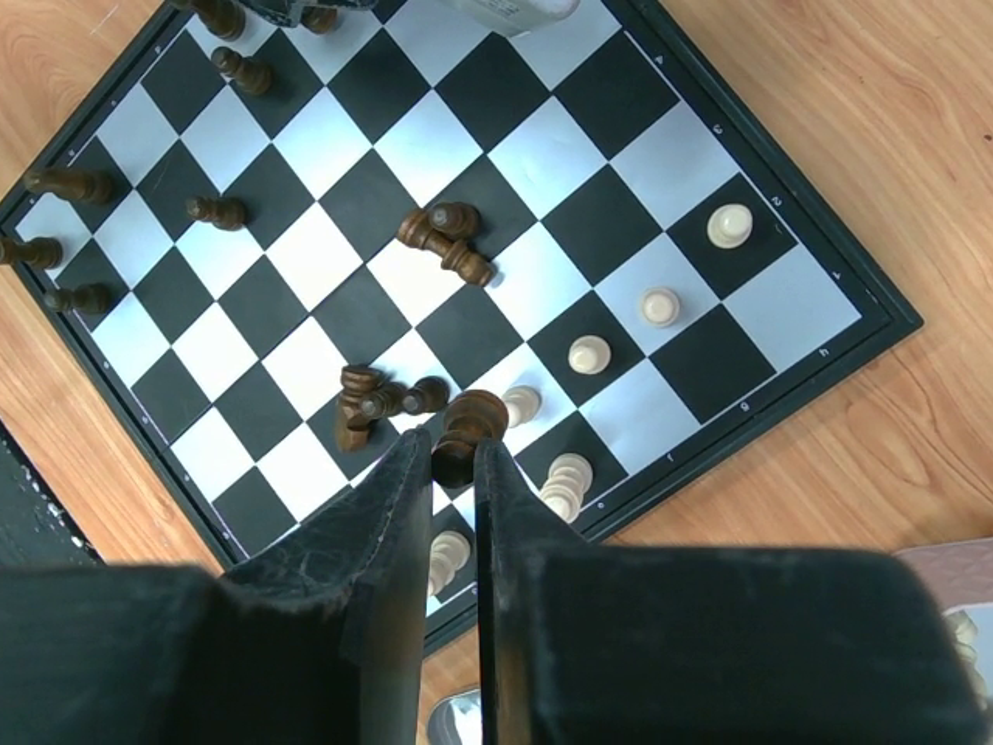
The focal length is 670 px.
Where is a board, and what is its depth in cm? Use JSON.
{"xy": [576, 128], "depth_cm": 26.7}
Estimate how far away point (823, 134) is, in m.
0.262
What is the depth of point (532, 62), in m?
0.268
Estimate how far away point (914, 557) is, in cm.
25.9
